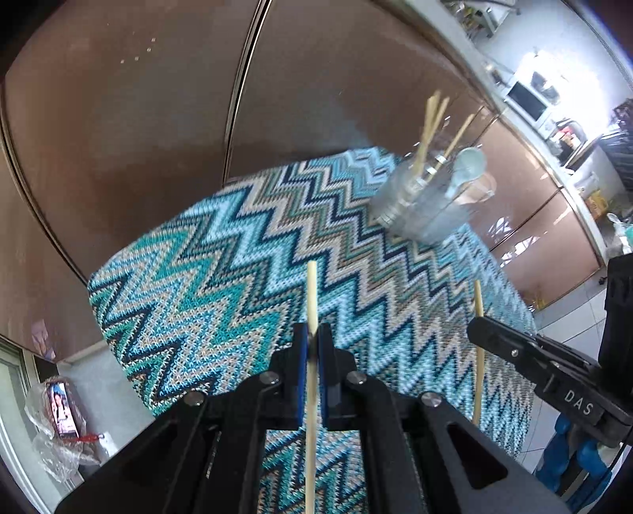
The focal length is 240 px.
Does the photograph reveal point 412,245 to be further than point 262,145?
Yes

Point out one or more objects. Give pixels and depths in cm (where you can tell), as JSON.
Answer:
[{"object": "packet", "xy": [59, 411]}, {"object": "wooden chopstick", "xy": [311, 292], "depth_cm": 12.8}, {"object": "zigzag cloth", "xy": [245, 277], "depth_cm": 21.5}, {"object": "microwave", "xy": [530, 99]}]

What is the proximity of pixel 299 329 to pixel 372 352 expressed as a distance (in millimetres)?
135

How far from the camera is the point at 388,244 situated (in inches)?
12.30

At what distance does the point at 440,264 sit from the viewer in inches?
13.37

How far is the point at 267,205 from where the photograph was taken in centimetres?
26.9

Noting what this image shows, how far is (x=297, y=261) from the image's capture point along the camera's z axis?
0.246m

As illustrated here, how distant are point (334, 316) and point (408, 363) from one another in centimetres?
9.7

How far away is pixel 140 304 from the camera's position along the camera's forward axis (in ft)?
0.545

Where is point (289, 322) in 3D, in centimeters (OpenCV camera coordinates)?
(-2.1, 5.0, 20.9)

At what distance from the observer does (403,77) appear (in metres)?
0.306

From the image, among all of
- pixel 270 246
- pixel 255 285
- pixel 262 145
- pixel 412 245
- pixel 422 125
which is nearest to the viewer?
pixel 255 285

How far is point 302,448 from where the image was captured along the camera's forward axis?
0.155 meters

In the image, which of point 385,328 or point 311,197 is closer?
point 385,328

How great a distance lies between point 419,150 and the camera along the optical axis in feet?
0.825

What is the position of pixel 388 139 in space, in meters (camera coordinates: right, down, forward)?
(0.169, -0.282, 0.471)

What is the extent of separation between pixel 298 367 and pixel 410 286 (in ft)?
0.782

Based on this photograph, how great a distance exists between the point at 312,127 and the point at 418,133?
0.360m
